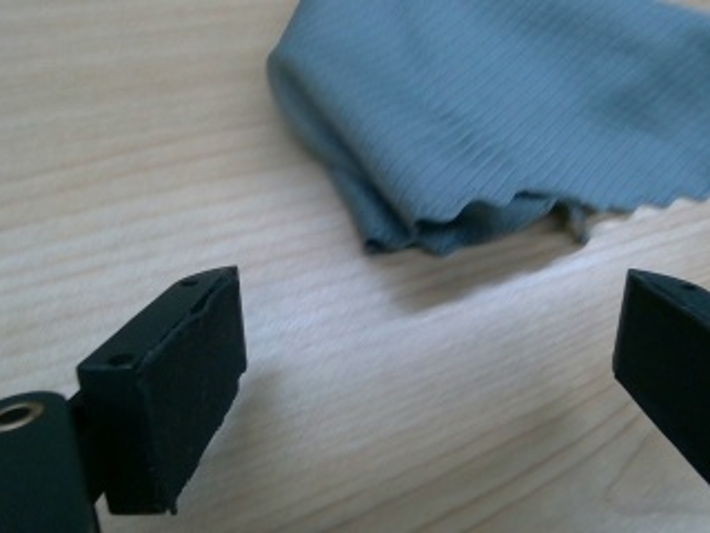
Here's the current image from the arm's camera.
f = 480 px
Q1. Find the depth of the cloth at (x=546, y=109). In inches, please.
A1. 5.7 inches

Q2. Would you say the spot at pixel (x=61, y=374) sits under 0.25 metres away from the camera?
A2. yes

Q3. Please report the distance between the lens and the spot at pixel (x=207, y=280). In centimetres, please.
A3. 8.5 centimetres

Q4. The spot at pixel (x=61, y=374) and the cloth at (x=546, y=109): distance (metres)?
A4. 0.148 metres

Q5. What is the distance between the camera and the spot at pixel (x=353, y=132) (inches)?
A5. 4.7 inches

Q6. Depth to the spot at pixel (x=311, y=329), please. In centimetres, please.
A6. 11.6 centimetres

